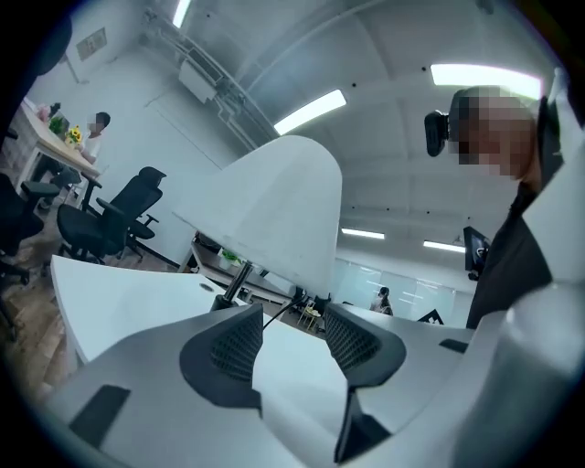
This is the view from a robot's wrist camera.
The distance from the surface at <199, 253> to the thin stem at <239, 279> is 118.1 cm.
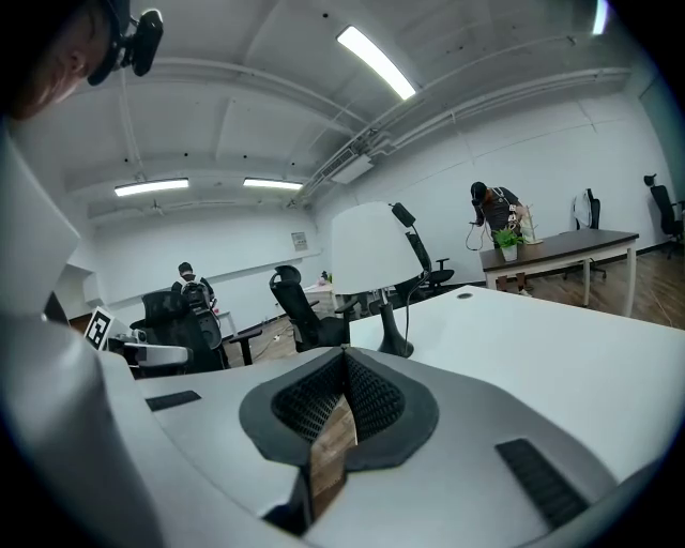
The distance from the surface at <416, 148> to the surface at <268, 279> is 459.2 cm.
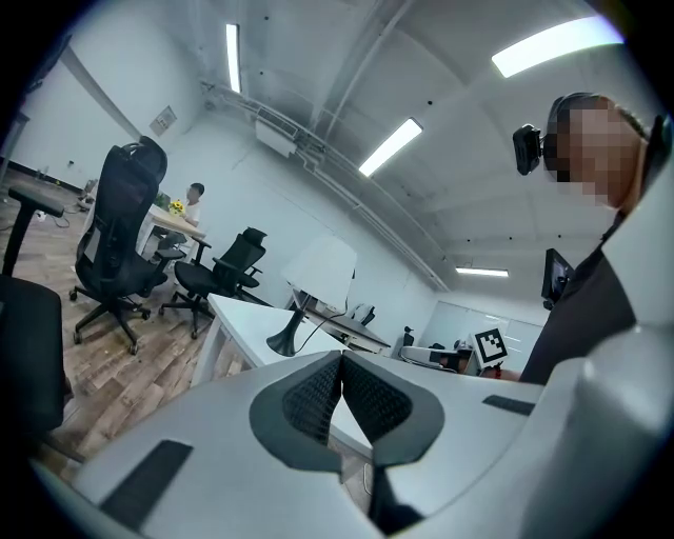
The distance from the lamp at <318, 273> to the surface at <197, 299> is 160.3 cm.
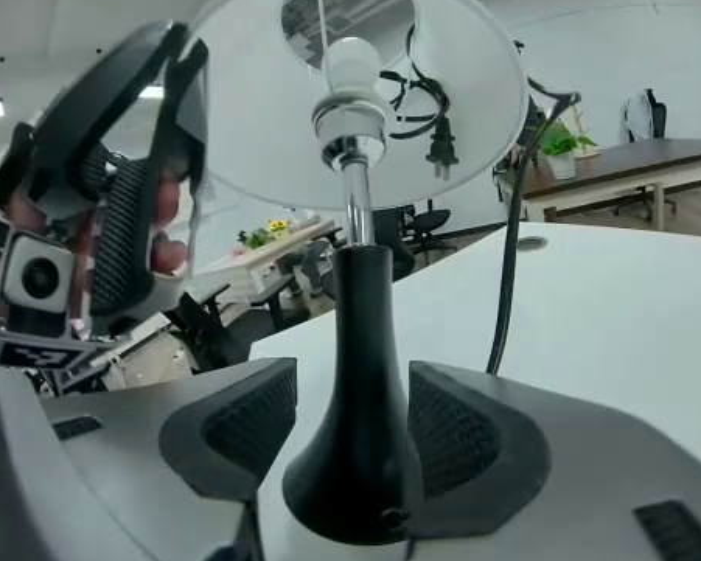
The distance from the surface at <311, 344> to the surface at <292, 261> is 234.1 cm.
